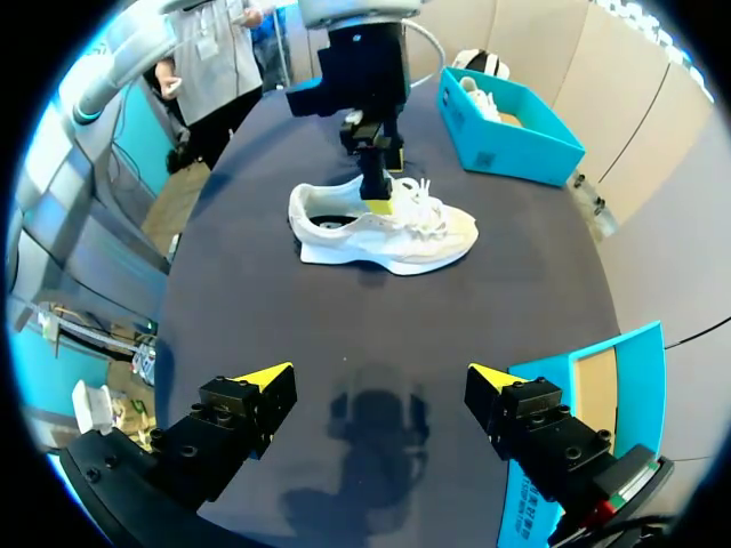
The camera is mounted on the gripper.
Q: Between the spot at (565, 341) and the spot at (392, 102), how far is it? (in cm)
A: ~44.4 cm
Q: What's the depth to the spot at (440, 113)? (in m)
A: ~0.574 m
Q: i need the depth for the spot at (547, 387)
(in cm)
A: ~7.0 cm
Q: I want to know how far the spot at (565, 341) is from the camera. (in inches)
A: ~12.9 in
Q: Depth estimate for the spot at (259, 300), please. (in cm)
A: ~35.2 cm
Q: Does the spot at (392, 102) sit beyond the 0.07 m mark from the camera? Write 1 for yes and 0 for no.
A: 1
